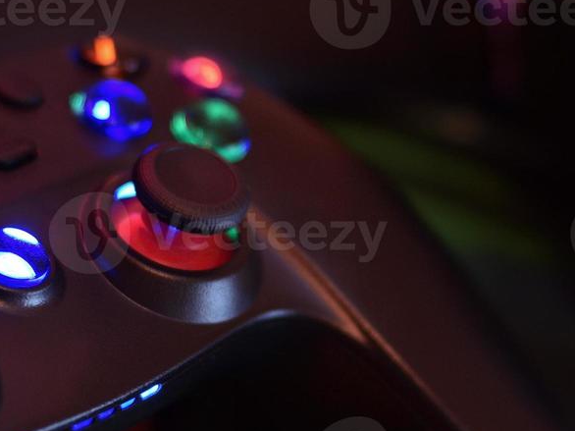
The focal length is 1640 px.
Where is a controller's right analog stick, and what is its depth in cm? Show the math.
Position in the image: (183, 208)
Opposite edges: (180, 270), (186, 144)
Size in pixels = √((186 − 180)² + (270 − 144)²) = 126 px
Real size ≈ 2.1 cm
Depth = focal length × real size ÷ size in pixels = 1640 × 2.1 ÷ 126 = 27.3 cm
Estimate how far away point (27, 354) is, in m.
0.256
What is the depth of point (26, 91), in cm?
28.7
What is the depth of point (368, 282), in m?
0.293
